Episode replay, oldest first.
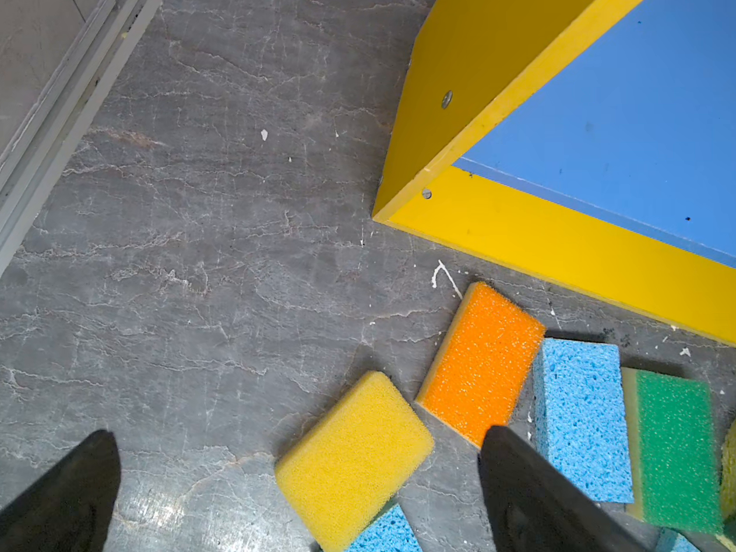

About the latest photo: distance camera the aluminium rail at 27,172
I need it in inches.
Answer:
11.8 in
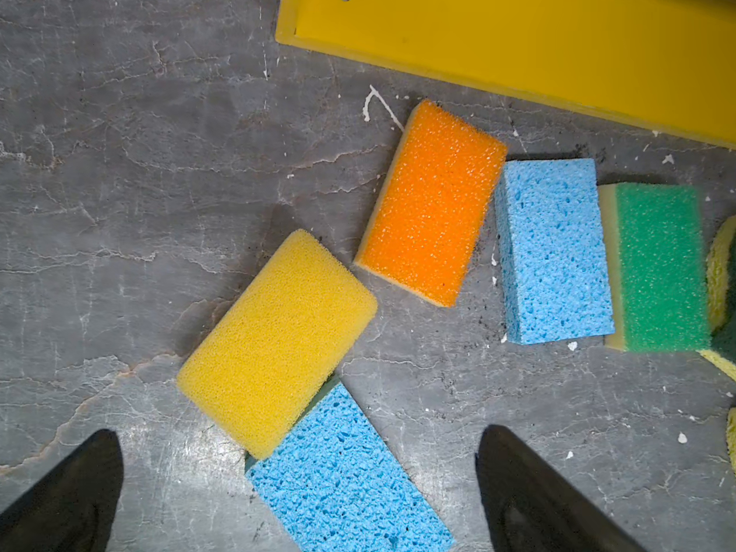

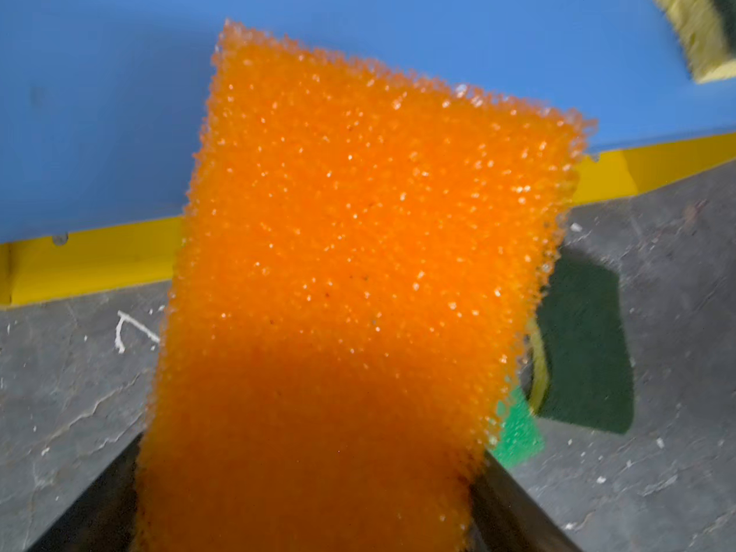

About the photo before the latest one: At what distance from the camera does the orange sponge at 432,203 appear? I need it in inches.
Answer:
10.6 in
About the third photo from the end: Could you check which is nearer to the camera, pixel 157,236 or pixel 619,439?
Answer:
pixel 157,236
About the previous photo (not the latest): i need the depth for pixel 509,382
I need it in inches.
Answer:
12.2 in
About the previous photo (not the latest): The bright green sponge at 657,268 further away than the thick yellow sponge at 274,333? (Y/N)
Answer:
Y
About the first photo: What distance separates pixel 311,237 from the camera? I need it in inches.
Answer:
14.0 in
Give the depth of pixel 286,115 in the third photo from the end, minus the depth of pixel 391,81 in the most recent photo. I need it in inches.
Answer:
11.6 in
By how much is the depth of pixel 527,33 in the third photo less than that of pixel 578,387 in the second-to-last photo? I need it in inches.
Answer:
5.3 in
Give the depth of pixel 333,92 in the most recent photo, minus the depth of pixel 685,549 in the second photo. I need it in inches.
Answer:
-11.3 in
